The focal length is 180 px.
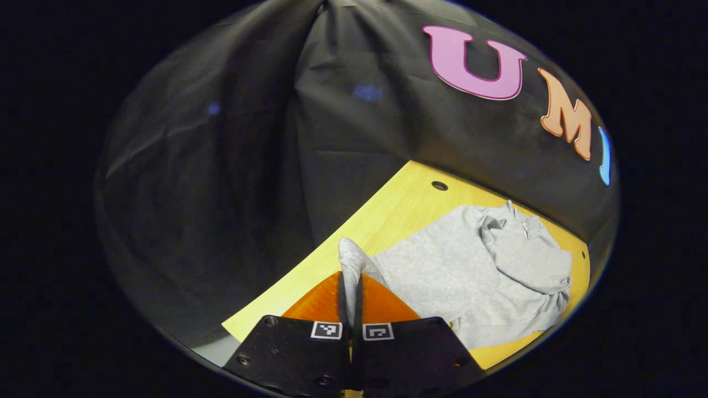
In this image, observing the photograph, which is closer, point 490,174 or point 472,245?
point 472,245

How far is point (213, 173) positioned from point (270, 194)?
253 mm

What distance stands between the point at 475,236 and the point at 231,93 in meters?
0.62

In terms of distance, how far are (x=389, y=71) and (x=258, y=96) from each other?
0.39 m

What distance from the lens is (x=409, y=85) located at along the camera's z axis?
0.40 metres

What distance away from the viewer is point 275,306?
0.18m

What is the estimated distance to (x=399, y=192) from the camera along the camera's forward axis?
428 mm

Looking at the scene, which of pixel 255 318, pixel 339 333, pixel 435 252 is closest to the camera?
pixel 339 333

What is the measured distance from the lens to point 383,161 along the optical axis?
1.988 feet

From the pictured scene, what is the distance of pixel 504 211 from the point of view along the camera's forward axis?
344 millimetres

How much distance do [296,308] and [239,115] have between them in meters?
0.45

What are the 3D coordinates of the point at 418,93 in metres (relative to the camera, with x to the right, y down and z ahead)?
(0.193, -0.365, 0.407)

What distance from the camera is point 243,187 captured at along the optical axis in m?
0.42

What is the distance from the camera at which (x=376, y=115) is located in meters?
0.51

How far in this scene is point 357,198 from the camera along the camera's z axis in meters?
0.72

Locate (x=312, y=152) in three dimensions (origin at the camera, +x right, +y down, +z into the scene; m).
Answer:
(-0.153, -0.204, 0.612)

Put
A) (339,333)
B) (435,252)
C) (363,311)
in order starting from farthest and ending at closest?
(435,252) > (363,311) > (339,333)

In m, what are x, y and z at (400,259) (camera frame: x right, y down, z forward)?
(0.070, 0.099, 0.247)

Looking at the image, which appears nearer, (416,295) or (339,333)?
(339,333)

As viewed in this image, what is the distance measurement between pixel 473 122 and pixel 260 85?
23.76 inches

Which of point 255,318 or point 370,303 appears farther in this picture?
point 255,318

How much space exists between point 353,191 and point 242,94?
21.58 inches

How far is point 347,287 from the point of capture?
0.11m
